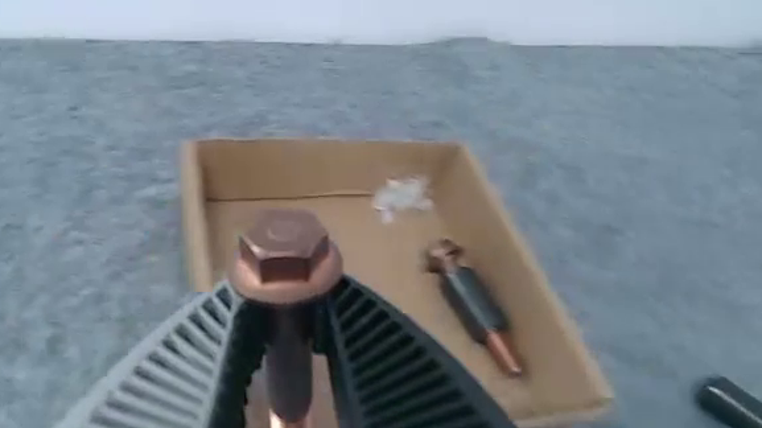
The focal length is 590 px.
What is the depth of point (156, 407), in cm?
8.8
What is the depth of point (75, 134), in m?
0.333
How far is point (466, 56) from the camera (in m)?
0.472
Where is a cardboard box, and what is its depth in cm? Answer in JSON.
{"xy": [231, 177], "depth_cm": 30.4}
